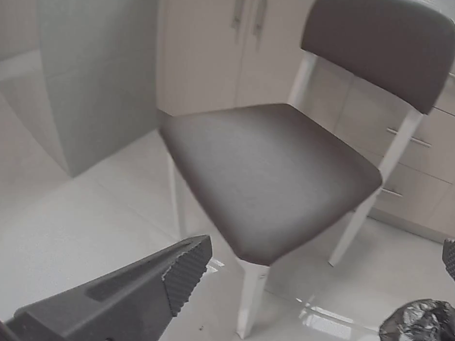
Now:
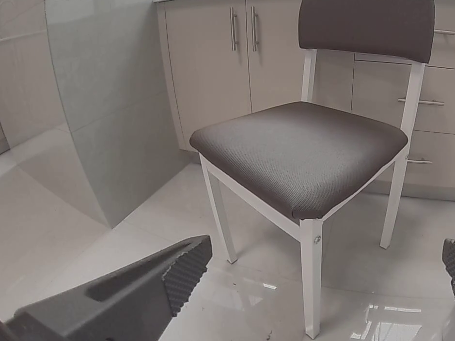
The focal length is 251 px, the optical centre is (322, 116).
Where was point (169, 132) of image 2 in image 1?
[149, 90]
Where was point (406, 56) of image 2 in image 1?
[409, 101]
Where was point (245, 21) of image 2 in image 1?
[251, 0]
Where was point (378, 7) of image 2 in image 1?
[395, 37]
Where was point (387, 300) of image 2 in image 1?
[320, 317]
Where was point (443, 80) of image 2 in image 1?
[438, 123]
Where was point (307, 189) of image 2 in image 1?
[261, 233]
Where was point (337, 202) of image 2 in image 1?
[287, 251]
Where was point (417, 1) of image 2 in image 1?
[438, 47]
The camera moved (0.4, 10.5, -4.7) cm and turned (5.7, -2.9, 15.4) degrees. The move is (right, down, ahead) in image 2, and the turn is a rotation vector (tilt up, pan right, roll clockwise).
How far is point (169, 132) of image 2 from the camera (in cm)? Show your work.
In image 1: (149, 90)
Lens distortion: too large to triangulate
Estimated depth ≈ 102.1 cm
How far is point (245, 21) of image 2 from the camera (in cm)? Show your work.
In image 1: (251, 0)
Lens distortion: too large to triangulate
Estimated depth ≈ 80.2 cm
